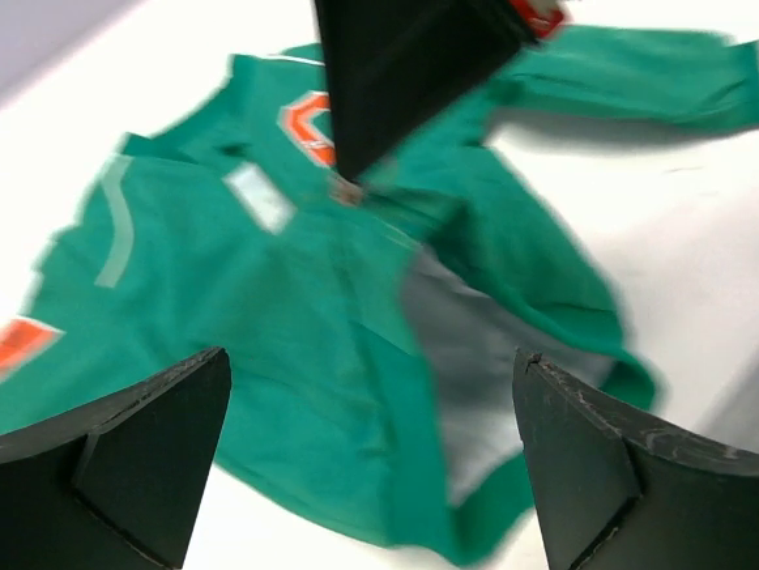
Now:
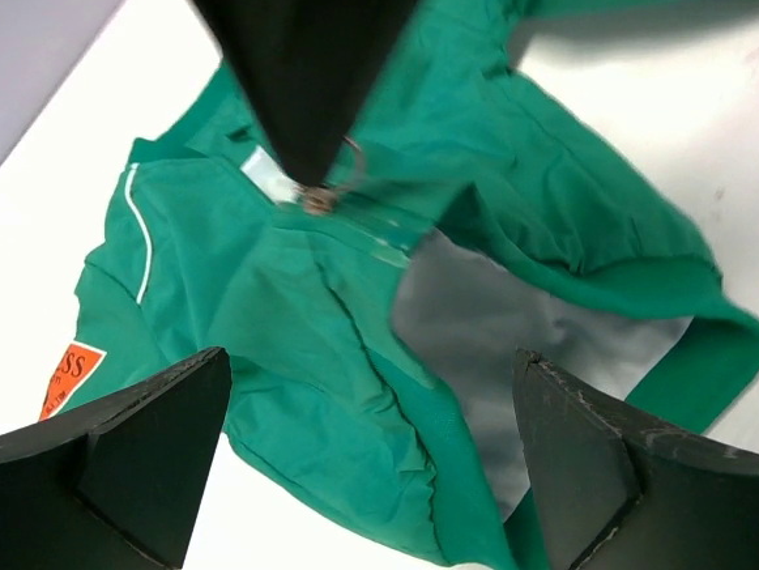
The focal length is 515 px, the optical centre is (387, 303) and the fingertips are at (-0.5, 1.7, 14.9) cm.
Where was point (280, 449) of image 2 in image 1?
[238, 437]
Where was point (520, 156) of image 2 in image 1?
[487, 210]
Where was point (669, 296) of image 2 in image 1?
[594, 340]
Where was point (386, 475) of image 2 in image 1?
[348, 462]
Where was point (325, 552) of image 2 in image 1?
[268, 538]
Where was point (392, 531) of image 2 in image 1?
[341, 513]
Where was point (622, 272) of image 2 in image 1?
[563, 312]
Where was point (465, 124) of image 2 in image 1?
[443, 179]
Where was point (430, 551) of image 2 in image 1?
[377, 530]
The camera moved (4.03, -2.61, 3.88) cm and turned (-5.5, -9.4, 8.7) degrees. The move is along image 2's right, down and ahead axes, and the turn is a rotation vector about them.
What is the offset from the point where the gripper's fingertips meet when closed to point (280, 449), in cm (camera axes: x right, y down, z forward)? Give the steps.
Same point in image 1: (238, 437)
Lens distortion: small
Corrected for the turn = (238, 437) rotated by (5.5, 9.4, -8.7) degrees = (345, 396)
Parallax in x = 345 - 280 = 65 px
Pixels from centre = 345 - 387 = -42 px
Depth = (focal length * move right - pixels from centre * move ahead) / parallax = (515 * 4.03 - (-42) * 3.88) / 65 = (2075.45 - (-162.96)) / 65 = 2238.41 / 65 = 34.4 cm
Right of the camera = (x - centre x) * depth / focal length = (280 - 387) * 34.4 / 515 = -7.1 cm
Down from the camera = (y - centre y) * depth / focal length = (449 - 303) * 34.4 / 515 = 9.8 cm
From the fingertips = (right, down, depth) - fingertips = (-7.1, 9.8, 34.4) - (-0.5, 1.7, 14.9) = (-6.6, 8.1, 19.5) cm
Between the fingers? no
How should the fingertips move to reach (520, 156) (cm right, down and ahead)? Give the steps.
Same point in image 1: (487, 210)
Lens distortion: small
Corrected for the turn = (487, 210) rotated by (5.5, 9.4, -8.7) degrees = (561, 131)
Parallax in x = 561 - 520 = 41 px
Pixels from centre = 561 - 387 = 174 px
Depth = (focal length * move right - pixels from centre * move ahead) / parallax = (515 * 4.03 - 174 * 3.88) / 41 = (2075.45 - 675.12) / 41 = 1400.33 / 41 = 34.2 cm
Right of the camera = (x - centre x) * depth / focal length = (520 - 387) * 34.2 / 515 = 8.8 cm
Down from the camera = (y - centre y) * depth / focal length = (156 - 303) * 34.2 / 515 = -9.8 cm
From the fingertips = (right, down, depth) - fingertips = (8.8, -9.8, 34.2) - (-0.5, 1.7, 14.9) = (9.3, -11.5, 19.3) cm
Between the fingers? no
